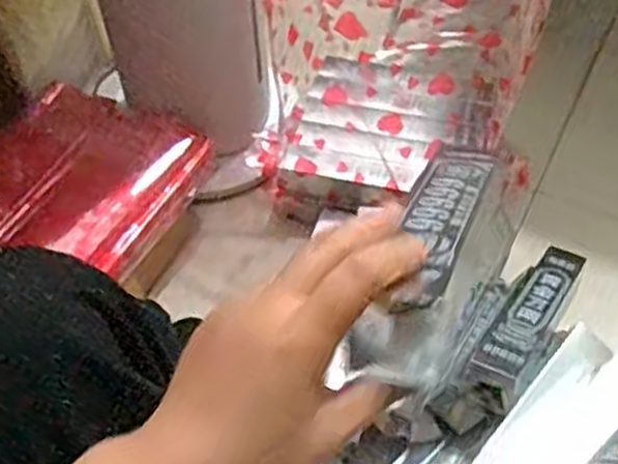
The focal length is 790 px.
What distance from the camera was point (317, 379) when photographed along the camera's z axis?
0.325 metres

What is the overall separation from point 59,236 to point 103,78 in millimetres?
367

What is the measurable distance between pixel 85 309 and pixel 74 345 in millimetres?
22

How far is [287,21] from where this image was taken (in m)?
0.968

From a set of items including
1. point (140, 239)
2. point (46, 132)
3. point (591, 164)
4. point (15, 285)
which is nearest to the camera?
point (15, 285)

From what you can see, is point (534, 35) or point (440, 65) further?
point (440, 65)

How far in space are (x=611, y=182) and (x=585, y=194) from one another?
39 mm

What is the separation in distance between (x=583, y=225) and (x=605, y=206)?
0.133ft

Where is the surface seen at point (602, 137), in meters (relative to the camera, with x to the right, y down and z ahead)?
(0.428, -0.138, 1.144)

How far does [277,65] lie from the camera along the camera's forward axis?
0.984m

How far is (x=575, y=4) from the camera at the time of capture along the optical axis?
122.2 cm

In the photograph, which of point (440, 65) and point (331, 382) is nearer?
point (331, 382)

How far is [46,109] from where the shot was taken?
1.010m

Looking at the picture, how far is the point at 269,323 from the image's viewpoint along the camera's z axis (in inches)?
12.65

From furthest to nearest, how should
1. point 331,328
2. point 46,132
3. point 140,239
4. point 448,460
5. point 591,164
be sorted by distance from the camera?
point 591,164, point 46,132, point 140,239, point 448,460, point 331,328

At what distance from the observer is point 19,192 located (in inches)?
37.12

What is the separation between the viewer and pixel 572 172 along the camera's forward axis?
1145 mm

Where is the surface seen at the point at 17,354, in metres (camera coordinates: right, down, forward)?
(-0.161, 0.068, 0.443)

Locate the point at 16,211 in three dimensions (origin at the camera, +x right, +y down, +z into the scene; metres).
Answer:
(-0.338, -0.023, 0.926)

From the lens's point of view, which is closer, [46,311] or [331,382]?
[331,382]

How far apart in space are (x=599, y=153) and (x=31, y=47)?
2.643 feet

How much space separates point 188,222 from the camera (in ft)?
3.353

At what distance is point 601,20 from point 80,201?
2.676ft
